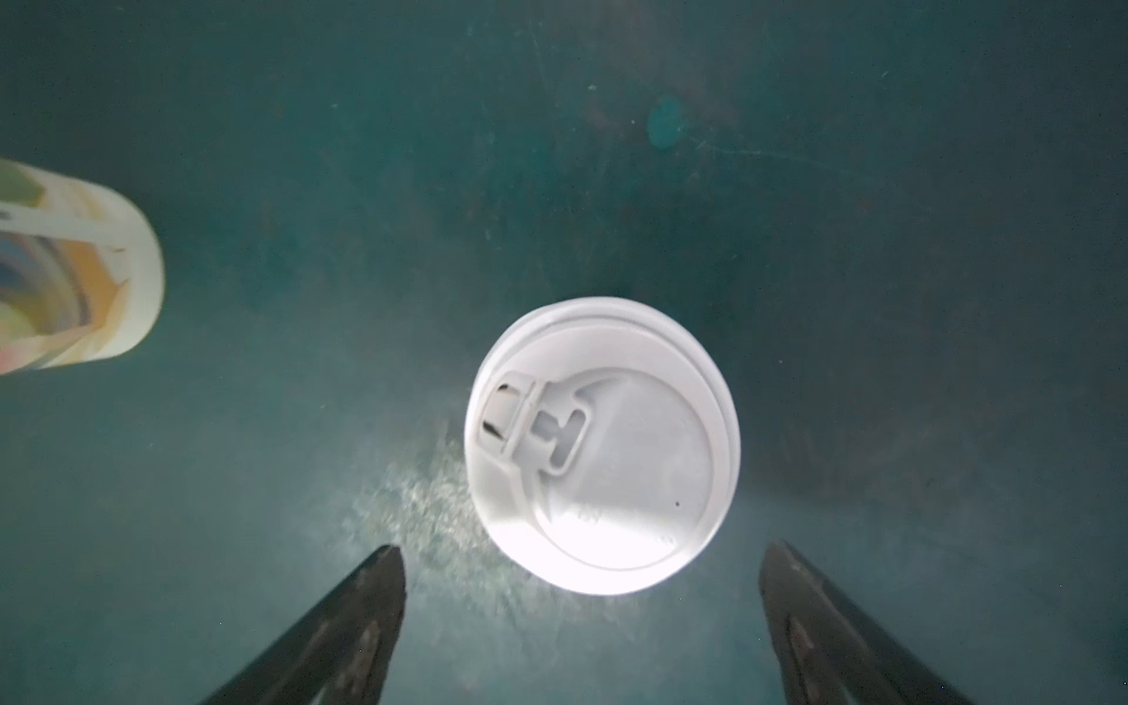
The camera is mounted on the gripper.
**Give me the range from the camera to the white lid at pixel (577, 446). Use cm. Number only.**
11.7

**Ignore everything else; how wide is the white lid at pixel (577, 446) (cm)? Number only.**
8.1

